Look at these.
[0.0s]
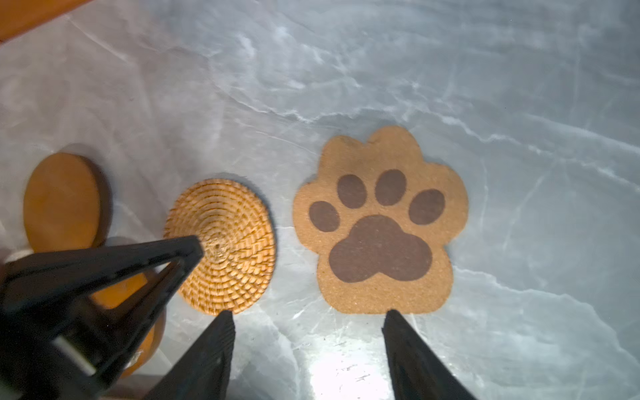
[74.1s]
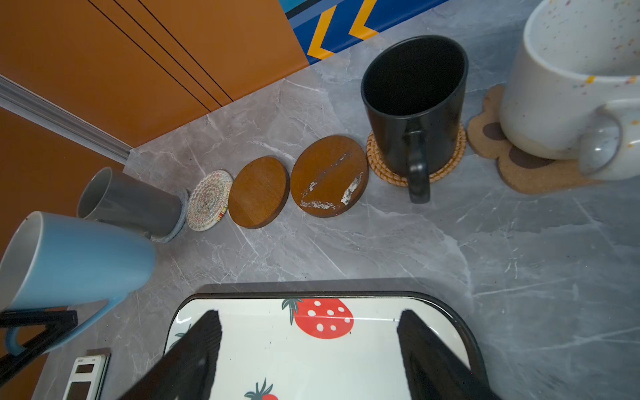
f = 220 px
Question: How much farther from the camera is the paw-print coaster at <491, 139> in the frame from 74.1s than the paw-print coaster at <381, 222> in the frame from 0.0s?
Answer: 71 mm.

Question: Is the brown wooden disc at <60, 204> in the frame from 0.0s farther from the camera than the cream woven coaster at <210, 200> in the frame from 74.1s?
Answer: No.

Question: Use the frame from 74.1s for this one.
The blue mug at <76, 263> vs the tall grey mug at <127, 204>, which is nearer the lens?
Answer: The blue mug.

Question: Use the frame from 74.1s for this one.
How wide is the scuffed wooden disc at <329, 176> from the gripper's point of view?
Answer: 108 mm.

